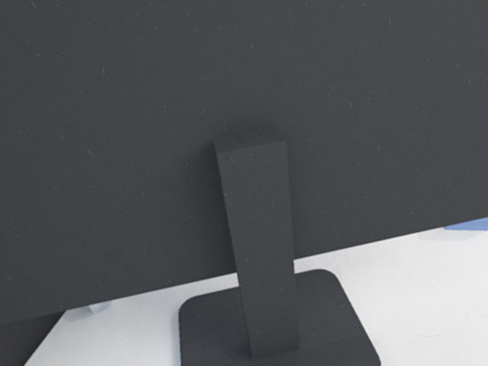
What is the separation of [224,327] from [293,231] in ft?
0.589

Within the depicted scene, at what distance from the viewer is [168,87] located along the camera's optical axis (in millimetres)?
290

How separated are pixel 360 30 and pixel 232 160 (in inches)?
5.42

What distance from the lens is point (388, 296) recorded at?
1.666 ft

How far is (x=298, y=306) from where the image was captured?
1.637ft

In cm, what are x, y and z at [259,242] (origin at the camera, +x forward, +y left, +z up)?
(35.2, -1.4, -5.3)

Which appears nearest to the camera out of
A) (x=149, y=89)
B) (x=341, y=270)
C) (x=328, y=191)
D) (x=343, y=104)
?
(x=149, y=89)

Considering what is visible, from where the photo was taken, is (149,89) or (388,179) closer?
(149,89)

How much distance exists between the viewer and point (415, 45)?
309 millimetres

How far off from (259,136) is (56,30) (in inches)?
6.32

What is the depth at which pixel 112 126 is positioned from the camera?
0.979 ft

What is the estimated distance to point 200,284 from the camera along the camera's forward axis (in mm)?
562

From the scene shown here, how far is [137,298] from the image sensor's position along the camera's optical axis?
554mm

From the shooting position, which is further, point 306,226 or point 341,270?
point 341,270

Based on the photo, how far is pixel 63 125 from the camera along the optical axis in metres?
0.291

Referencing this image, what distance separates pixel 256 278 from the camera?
0.375m

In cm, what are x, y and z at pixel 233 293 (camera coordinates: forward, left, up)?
(52.9, 1.4, -15.0)

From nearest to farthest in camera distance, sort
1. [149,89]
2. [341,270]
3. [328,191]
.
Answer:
[149,89]
[328,191]
[341,270]

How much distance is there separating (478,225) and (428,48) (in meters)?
0.379

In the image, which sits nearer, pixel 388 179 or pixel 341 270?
pixel 388 179

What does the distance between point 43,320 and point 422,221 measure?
50.8 cm

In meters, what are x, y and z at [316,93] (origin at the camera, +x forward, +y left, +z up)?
(0.315, -0.058, 0.072)

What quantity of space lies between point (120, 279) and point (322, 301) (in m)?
0.259
